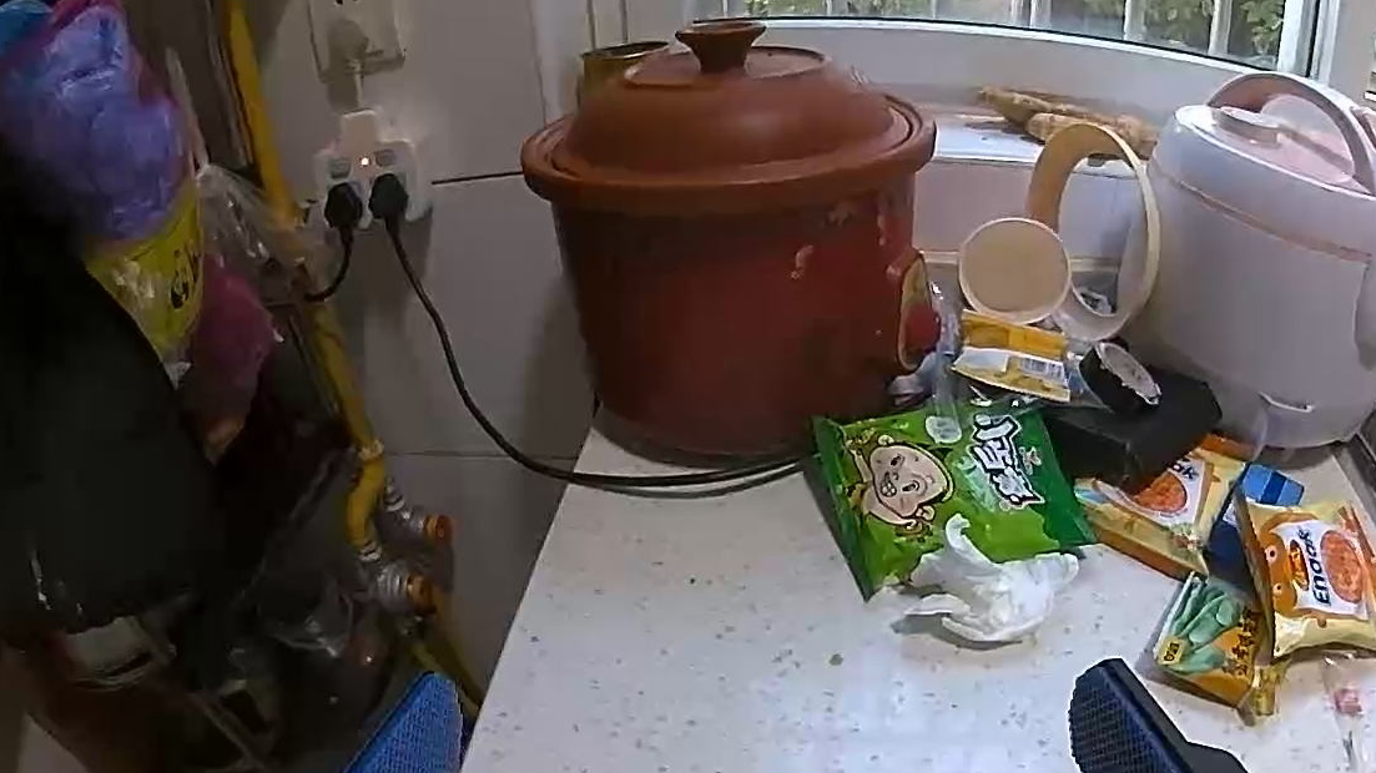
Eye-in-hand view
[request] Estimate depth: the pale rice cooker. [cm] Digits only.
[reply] 35.1
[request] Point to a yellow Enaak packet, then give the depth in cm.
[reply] (1320, 576), 31.5 centimeters
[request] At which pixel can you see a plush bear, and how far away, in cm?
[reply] Not in this picture
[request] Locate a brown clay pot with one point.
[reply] (734, 240)
